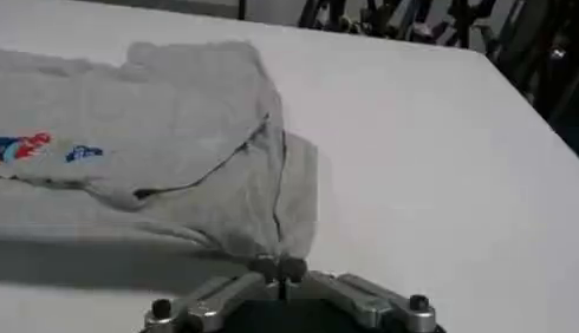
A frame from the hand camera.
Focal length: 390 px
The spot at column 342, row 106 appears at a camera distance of 49 cm.
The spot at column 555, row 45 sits 112 cm from the camera.
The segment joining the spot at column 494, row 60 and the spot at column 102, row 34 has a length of 103 cm.
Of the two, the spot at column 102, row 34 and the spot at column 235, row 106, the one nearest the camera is the spot at column 235, row 106.
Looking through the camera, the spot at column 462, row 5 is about 122 cm away.
